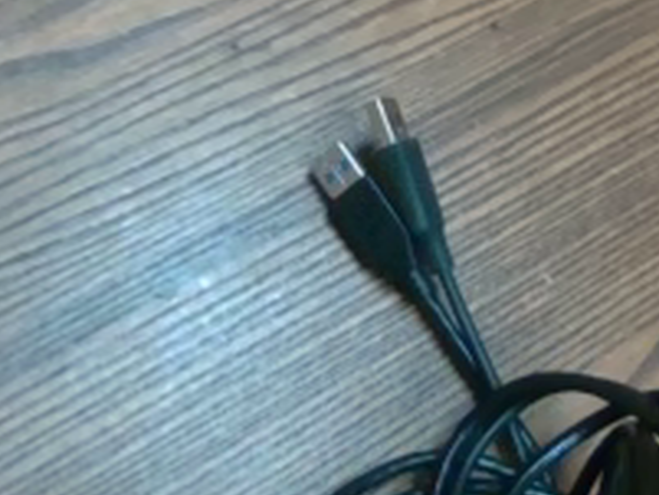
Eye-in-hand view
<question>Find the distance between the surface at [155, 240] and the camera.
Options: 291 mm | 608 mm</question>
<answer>291 mm</answer>
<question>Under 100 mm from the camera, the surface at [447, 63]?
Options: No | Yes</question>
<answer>No</answer>
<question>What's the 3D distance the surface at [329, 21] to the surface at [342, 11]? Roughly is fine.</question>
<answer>5 mm</answer>
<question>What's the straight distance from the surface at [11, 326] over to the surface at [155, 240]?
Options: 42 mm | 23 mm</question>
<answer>42 mm</answer>
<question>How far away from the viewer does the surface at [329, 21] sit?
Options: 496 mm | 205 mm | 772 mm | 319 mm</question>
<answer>319 mm</answer>
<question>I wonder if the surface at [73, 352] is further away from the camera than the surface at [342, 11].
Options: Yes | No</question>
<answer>No</answer>
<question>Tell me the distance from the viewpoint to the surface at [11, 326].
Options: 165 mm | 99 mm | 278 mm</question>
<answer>278 mm</answer>
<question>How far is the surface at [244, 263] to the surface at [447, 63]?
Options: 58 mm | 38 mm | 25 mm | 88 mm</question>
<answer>88 mm</answer>
